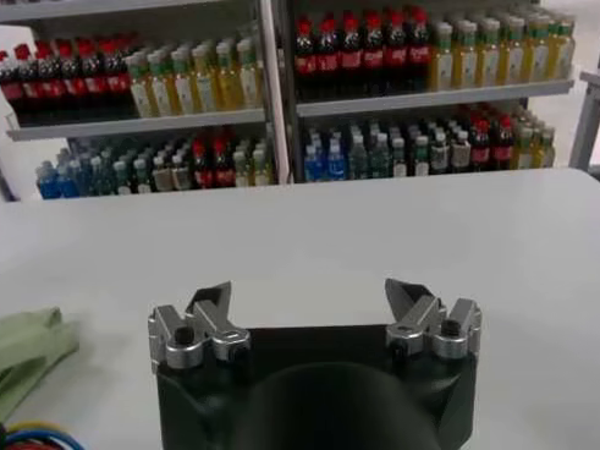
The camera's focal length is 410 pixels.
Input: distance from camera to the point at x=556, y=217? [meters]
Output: That's 0.44m.
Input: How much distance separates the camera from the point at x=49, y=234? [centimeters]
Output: The point at x=49, y=234 sits about 53cm away.
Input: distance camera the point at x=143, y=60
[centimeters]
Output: I'd estimate 132cm.
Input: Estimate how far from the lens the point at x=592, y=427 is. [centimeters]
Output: Depth: 24cm.
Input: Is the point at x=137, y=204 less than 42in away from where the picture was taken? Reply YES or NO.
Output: YES
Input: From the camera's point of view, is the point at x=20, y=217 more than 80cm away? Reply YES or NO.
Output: NO
